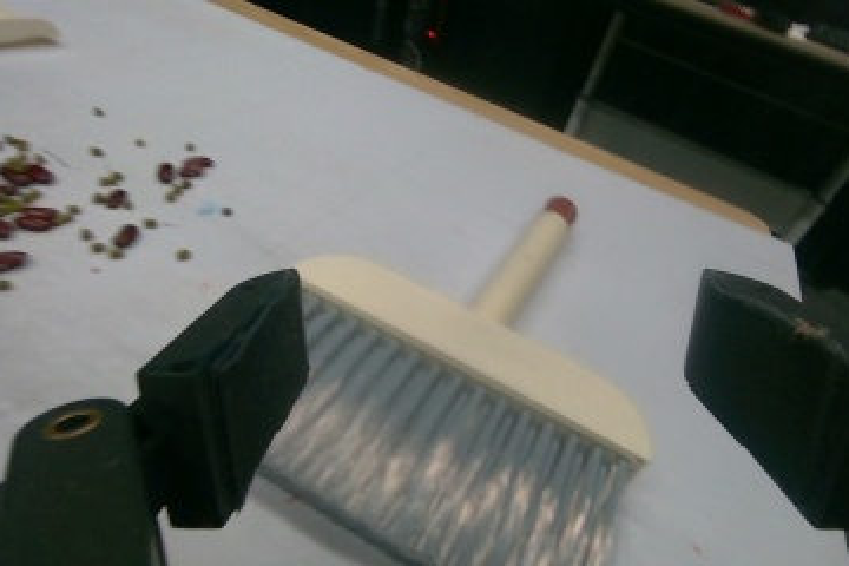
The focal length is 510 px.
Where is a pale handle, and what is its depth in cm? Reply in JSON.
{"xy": [508, 288], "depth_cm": 27.7}
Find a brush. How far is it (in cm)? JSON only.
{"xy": [463, 444], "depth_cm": 18.9}
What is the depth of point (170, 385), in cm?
6.2
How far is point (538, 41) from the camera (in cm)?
172.3
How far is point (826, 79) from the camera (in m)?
1.388
